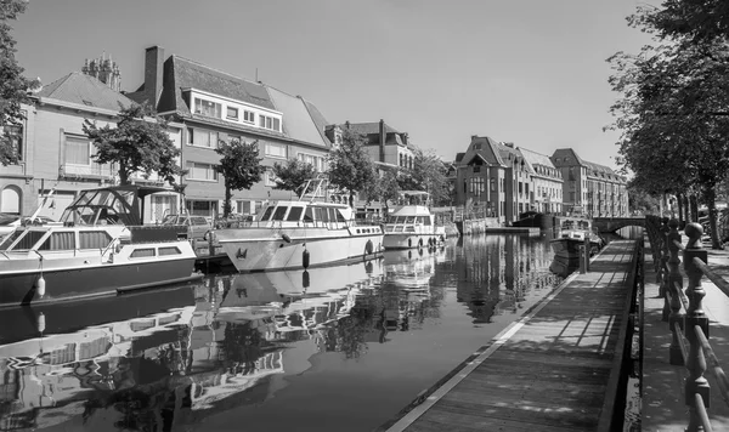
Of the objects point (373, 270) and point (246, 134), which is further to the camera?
point (246, 134)

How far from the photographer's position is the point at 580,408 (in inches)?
252

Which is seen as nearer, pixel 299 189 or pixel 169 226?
pixel 169 226

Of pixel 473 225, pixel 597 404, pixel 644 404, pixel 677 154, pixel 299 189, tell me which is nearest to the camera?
pixel 644 404

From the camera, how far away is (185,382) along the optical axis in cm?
920

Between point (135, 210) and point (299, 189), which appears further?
point (299, 189)

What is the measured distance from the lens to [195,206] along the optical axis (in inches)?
1604

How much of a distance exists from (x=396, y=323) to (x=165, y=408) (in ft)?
25.2

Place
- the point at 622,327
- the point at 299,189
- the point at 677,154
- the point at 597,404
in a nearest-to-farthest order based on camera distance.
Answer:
1. the point at 597,404
2. the point at 622,327
3. the point at 677,154
4. the point at 299,189

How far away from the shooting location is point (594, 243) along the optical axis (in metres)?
42.2

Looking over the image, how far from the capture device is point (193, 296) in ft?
64.8

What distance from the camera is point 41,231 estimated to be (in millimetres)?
17922

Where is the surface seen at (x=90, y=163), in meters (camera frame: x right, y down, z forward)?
(-18.53, -3.57, 34.34)

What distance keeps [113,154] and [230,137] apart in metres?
16.2

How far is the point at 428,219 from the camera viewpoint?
47656 mm

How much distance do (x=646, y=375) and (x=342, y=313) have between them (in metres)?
11.0

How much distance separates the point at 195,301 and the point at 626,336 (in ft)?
46.7

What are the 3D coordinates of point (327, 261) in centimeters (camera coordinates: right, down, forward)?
(-221, 272, 3027)

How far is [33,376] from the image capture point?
9.66 meters

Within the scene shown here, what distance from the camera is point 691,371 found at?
12.6ft

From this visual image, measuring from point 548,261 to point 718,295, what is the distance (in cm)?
2312

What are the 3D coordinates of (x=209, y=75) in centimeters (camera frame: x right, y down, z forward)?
(-1405, -1273, 4606)

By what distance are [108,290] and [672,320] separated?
18.7 m
